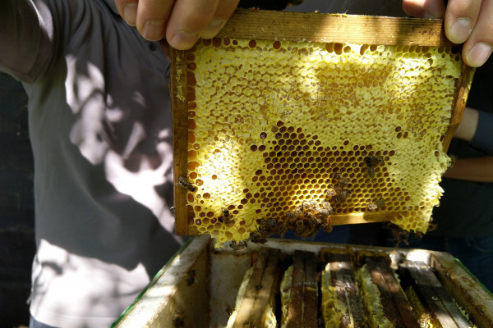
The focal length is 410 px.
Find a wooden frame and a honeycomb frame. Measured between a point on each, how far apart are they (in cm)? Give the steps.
Wooden frame: pixel (311, 34), depth ≈ 30.0 cm
Honeycomb frame: pixel (338, 44), depth ≈ 31.2 cm
Offset across the image ≈ 2.3 cm
Depth offset = 31.2 - 30.0 = 1.2 cm
Straight-line distance = √(offset across the image² + depth offset²) = √(2.3² + 1.2²) = 2.6 cm
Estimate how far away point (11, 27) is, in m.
0.384
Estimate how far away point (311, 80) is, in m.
0.317
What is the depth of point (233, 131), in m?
0.325
